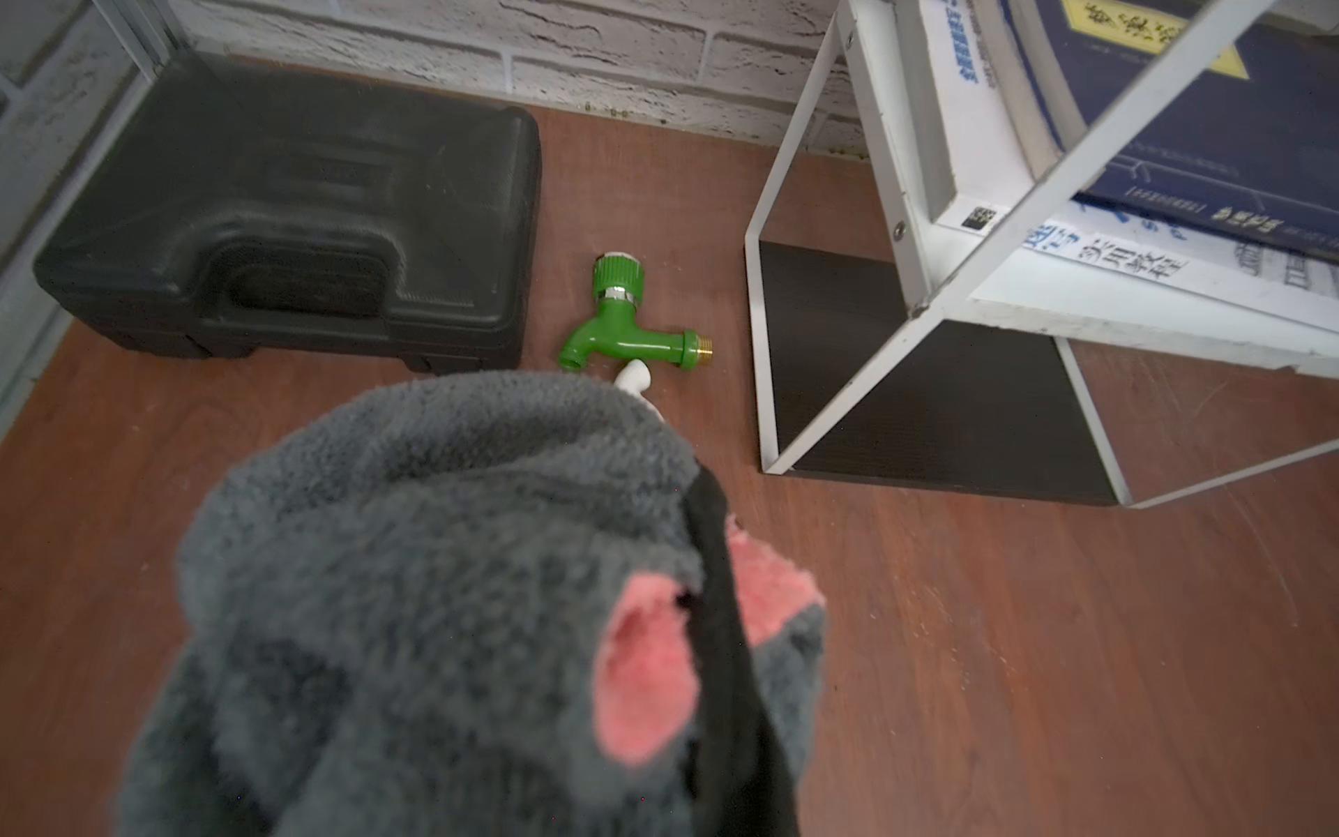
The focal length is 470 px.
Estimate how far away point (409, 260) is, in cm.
26.1
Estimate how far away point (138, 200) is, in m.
0.246
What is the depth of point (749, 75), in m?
0.451
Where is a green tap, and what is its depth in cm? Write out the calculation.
Pixel: (611, 335)
Edges: (634, 258), (635, 358)
Size in the image = sqrt((635 - 634)^2 + (358 - 258)^2) = 100 px
Physical size ≈ 6.7 cm
Depth = focal length * physical size / size in the image = 470 * 6.7 / 100 = 31.5 cm
